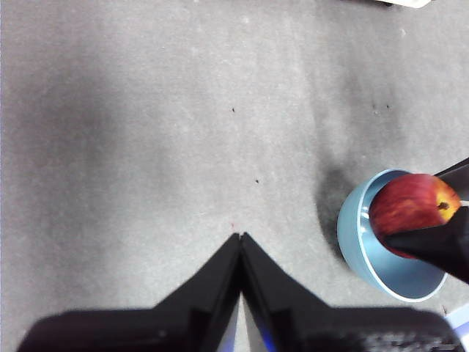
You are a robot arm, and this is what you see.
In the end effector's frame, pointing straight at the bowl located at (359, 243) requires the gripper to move down.
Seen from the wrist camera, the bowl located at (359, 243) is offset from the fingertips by 4.1 inches to the right.
